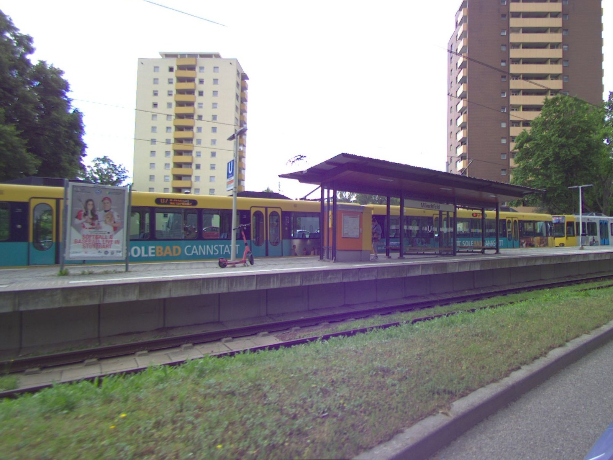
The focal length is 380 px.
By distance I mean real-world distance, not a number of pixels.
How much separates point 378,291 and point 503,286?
5.66 metres

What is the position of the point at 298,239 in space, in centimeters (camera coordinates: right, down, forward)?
(-35, 41, 1693)

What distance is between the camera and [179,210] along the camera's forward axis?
16766 mm

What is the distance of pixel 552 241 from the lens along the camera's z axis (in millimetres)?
27625

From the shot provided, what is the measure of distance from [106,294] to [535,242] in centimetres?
2770

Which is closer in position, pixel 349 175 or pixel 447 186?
pixel 349 175

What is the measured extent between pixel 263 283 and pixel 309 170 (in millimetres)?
5509

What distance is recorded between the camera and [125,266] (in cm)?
1169

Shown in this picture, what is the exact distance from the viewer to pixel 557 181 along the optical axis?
40.1 metres

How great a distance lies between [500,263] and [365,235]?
5.00 meters

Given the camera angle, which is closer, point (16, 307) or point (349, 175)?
point (16, 307)

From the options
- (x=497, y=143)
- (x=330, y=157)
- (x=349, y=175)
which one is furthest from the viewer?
(x=497, y=143)

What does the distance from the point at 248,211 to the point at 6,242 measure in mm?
7776

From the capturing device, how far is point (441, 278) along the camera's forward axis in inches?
506

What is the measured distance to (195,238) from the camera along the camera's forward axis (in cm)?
1463

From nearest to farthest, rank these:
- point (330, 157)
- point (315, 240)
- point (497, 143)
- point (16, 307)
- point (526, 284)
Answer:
point (16, 307) → point (330, 157) → point (526, 284) → point (315, 240) → point (497, 143)

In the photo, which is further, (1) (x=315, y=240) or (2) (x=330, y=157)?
(1) (x=315, y=240)

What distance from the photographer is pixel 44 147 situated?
1954cm

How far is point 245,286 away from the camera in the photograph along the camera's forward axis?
8.56 metres

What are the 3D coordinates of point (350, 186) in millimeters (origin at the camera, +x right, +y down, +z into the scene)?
(1628, -1534, 13888)

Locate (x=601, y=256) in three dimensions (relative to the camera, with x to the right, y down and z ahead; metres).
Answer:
(14.16, 1.23, 17.58)

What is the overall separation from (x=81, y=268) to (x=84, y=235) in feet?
6.20

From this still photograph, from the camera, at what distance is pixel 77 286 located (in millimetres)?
6979
